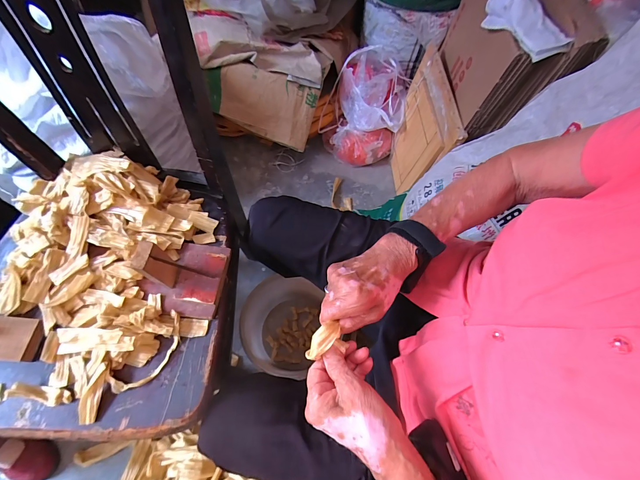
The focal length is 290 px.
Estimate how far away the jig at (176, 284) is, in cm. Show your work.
Edge pixels: (131, 263), (229, 263)
True size ≈ 14.7 cm
Size in pixels = 229 - 131 = 98 px
Depth = focal length * true size / size in pixels = 290 * 14.7 / 98 = 43.5 cm
